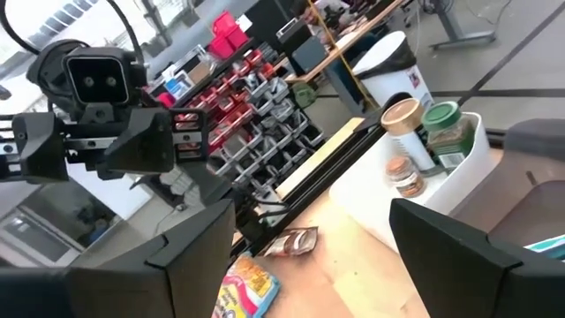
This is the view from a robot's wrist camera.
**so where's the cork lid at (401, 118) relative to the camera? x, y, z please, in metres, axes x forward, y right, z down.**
0.397, 0.164, -0.059

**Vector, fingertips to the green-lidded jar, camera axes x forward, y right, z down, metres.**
0.235, 0.188, -0.060

